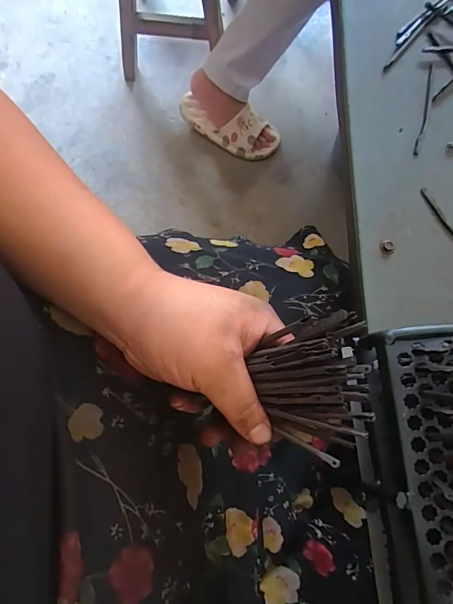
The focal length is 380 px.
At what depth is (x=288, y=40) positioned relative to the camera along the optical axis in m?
0.82

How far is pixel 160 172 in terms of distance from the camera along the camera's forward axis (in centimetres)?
93.3

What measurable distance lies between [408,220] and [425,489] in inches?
9.21

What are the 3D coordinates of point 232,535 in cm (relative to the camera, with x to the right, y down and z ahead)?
(0.5, 18.3, 28.8)

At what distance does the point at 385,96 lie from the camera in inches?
14.90

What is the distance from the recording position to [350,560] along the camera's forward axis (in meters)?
0.33

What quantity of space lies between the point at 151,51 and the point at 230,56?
10.97 inches

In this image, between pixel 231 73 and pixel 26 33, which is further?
pixel 26 33

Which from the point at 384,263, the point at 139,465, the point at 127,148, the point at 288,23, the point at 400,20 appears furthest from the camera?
the point at 127,148

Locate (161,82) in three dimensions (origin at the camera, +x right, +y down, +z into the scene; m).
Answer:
(-0.159, -0.537, 0.984)

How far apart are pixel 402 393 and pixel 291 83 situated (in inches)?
38.45

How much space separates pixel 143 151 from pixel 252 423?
0.87 m

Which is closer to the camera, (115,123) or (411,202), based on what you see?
(411,202)

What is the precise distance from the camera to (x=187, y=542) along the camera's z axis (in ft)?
0.81

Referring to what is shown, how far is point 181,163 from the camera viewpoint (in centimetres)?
93.6

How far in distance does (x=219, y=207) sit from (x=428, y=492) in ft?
2.57

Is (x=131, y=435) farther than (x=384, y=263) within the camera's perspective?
No

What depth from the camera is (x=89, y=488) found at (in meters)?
0.21

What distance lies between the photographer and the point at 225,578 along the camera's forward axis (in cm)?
27.2

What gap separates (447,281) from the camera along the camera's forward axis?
1.079 feet

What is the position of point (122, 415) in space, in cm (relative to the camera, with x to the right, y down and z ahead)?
(-6.6, 7.2, 23.9)

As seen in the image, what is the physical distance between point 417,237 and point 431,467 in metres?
0.21

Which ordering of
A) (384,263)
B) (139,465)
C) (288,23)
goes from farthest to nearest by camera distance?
(288,23), (384,263), (139,465)
